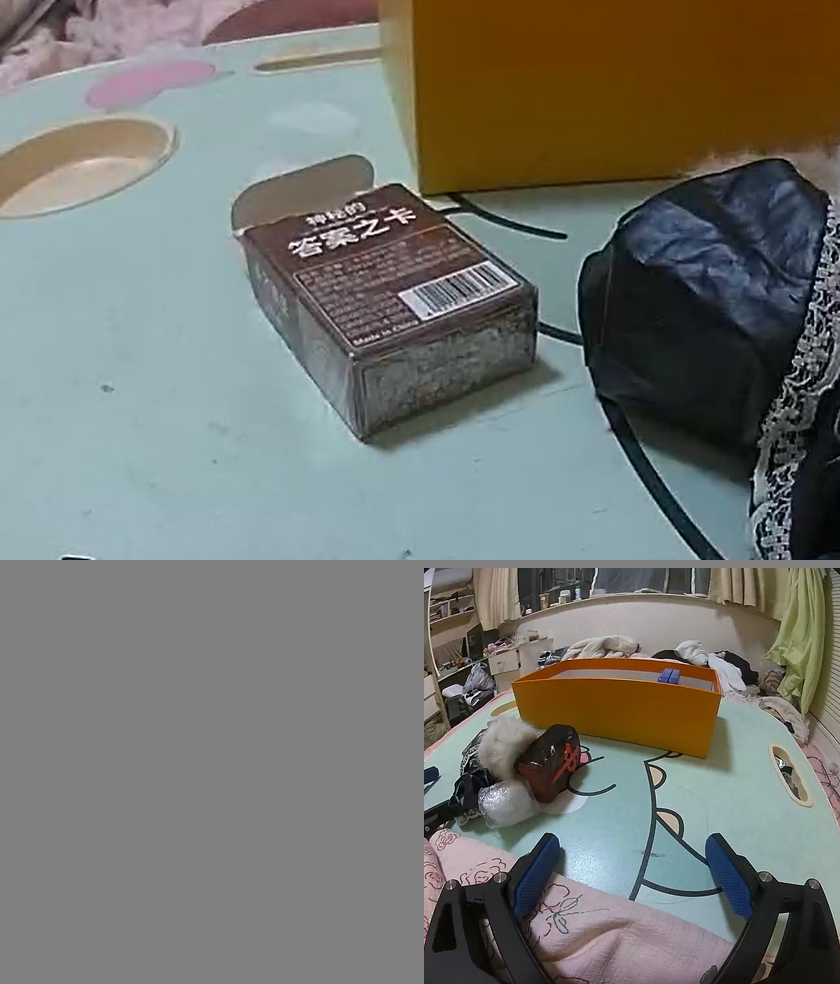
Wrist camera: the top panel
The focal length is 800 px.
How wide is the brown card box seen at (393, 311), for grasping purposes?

1.8 inches

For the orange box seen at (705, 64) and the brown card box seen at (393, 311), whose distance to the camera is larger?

the orange box

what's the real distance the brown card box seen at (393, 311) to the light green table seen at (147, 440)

2.1 inches

